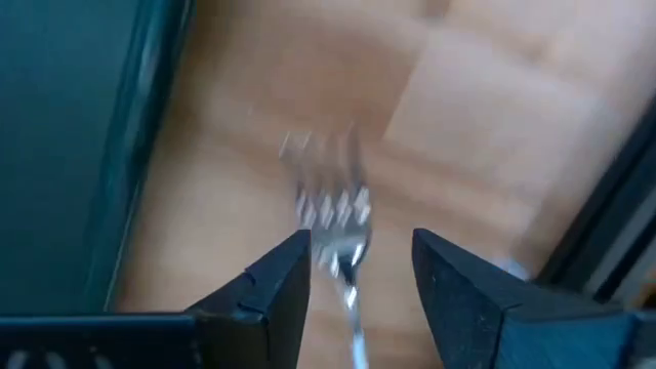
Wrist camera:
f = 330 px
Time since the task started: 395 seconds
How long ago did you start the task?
395 seconds ago.
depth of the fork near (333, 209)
125 mm.
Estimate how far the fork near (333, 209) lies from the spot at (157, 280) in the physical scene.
76 mm.
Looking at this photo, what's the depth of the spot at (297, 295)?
82 mm.
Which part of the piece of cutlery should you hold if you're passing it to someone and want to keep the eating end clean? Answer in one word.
Handle
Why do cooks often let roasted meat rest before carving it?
Resting helps the meat hold on to its juices when it is cut.
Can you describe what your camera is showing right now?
A metal fork lies on a light wooden surface between two dark gripper fingers, with a dark teal object on the left and a dark-edged object on the right.
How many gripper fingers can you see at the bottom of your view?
Two gripper fingers.
